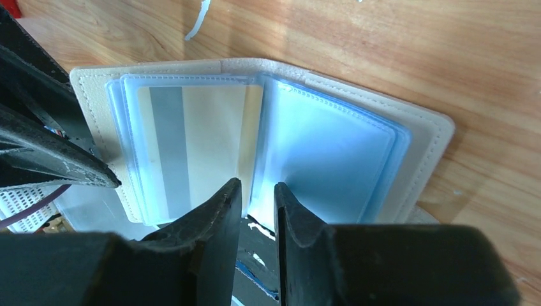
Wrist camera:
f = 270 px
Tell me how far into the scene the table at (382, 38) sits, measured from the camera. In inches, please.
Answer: 3.7
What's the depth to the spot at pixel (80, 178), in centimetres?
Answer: 12.7
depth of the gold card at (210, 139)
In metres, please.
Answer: 0.133
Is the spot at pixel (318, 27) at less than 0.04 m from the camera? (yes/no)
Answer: No
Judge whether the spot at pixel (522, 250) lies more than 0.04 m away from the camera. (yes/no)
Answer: Yes
